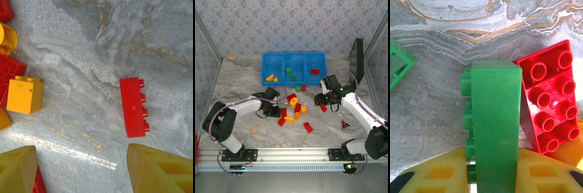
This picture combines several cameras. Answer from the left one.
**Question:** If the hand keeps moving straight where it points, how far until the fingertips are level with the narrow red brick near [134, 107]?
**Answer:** 83 mm ahead.

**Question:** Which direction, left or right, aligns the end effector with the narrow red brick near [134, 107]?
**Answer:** From what I can see, right.

